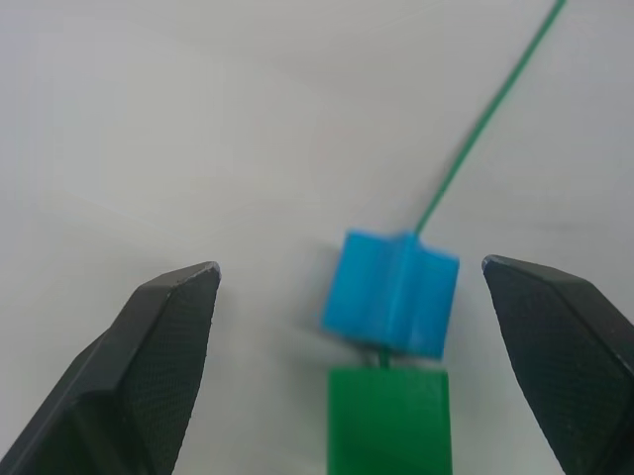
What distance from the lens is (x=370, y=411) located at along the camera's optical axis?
83mm

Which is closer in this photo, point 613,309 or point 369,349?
point 613,309

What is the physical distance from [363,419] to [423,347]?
0.074 ft

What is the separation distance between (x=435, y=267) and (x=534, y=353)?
29 mm

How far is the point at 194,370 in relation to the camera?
8.1cm

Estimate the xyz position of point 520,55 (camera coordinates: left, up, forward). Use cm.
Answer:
(-7.3, 6.4, 13.7)

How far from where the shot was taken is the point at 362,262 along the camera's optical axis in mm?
100

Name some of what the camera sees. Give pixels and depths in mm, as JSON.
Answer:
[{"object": "dark green block", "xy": [388, 419], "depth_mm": 82}, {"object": "blue block", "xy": [391, 293], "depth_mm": 94}]

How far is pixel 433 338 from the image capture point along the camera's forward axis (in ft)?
0.308

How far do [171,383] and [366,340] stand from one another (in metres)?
0.046

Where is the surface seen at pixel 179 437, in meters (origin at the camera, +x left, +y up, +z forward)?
(0.026, -0.038, 0.073)

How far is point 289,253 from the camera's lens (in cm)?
11.8

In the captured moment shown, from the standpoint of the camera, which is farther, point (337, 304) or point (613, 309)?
point (337, 304)

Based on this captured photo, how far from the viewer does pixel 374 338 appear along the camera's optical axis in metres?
0.093

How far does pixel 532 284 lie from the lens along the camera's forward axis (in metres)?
0.078

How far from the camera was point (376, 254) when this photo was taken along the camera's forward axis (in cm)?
10.0

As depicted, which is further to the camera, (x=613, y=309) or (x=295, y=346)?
(x=295, y=346)
